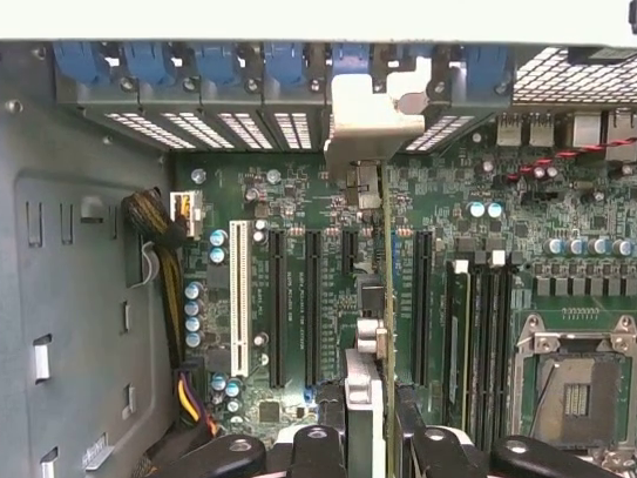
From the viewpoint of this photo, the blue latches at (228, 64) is 14.0 cm away.
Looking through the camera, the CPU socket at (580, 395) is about 26.1 cm away.
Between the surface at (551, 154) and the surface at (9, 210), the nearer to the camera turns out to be the surface at (9, 210).
